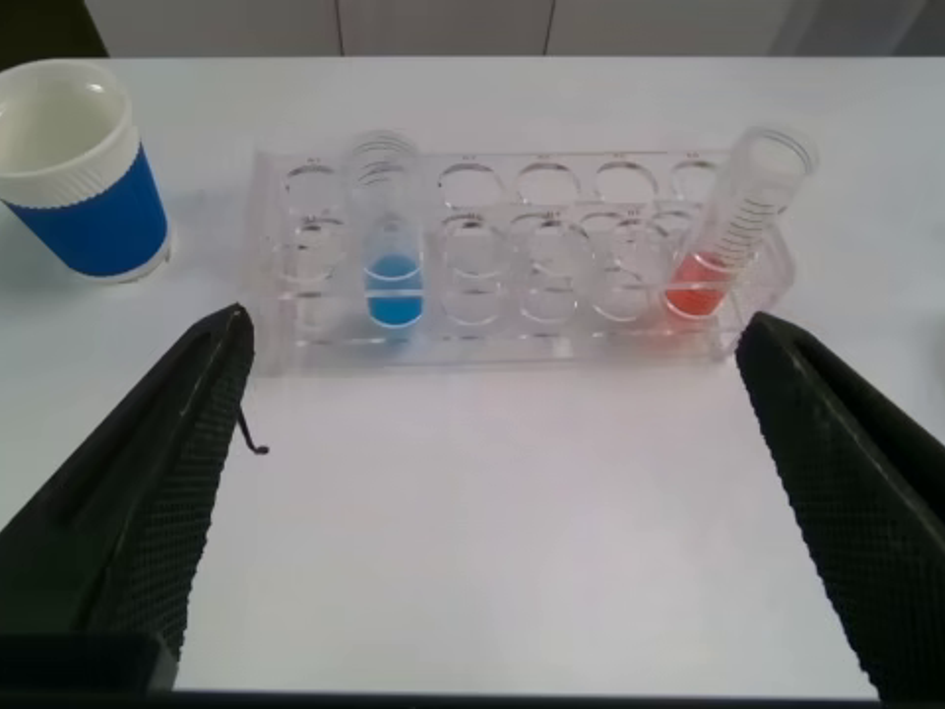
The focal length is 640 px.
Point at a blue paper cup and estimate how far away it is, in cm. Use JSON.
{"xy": [42, 136], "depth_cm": 29.4}
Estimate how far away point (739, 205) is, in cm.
25.2
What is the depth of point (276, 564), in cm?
27.7
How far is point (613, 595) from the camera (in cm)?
27.3
